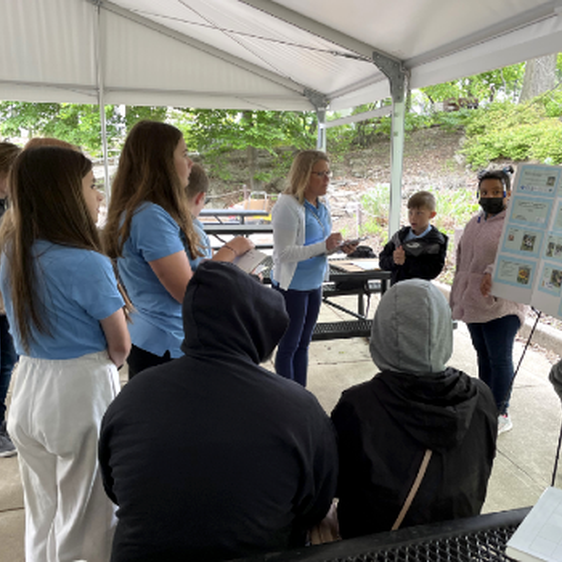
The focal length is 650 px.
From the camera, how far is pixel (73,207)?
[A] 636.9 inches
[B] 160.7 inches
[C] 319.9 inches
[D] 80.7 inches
[D]

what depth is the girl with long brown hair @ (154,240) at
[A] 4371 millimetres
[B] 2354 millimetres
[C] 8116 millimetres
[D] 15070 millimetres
[B]

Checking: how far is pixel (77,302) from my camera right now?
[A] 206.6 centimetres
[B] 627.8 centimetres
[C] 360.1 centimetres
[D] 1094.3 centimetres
[A]

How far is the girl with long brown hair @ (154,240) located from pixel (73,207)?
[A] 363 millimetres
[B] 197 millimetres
[A]

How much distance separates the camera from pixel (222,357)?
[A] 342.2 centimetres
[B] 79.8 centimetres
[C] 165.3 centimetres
[C]

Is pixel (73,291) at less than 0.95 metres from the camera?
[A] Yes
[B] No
[B]

